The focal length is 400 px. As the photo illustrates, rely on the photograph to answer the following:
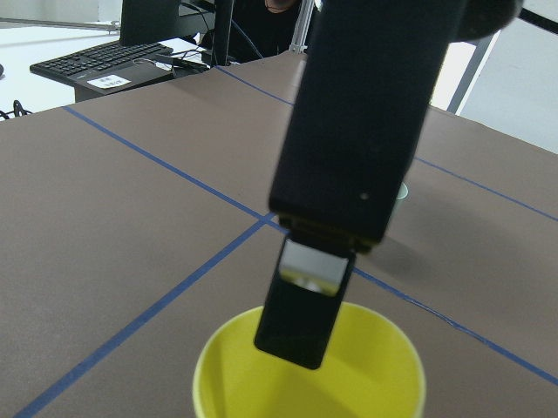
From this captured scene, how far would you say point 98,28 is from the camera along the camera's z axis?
4.330ft

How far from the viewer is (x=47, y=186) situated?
0.489 m

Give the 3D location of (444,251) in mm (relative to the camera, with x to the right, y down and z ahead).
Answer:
(232, 57, 569)

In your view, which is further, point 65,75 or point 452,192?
point 65,75

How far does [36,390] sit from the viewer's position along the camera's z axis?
30.1cm

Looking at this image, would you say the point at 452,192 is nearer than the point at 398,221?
No

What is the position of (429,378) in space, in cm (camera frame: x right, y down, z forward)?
(14.5, 16.2, 39.0)

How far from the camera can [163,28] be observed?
92.3 cm

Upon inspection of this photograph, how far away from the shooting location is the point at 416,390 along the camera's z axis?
14.8 cm

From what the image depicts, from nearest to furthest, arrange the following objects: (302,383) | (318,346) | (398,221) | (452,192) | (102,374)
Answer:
(318,346) < (302,383) < (102,374) < (398,221) < (452,192)

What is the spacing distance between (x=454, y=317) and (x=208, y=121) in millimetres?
510

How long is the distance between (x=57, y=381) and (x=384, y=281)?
13.77 inches

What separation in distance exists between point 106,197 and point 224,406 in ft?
1.325

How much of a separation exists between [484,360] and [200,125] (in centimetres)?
54.9

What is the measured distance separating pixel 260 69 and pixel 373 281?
725 millimetres

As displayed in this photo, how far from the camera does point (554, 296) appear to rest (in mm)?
541

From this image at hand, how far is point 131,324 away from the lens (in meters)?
0.364

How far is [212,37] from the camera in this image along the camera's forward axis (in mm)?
1108

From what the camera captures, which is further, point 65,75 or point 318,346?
point 65,75

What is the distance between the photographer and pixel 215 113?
2.508 feet

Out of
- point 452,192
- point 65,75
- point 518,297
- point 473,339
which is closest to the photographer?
point 473,339

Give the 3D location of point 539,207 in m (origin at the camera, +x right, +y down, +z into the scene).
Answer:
(0.483, -0.005, 0.749)

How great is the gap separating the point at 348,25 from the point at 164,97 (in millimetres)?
739
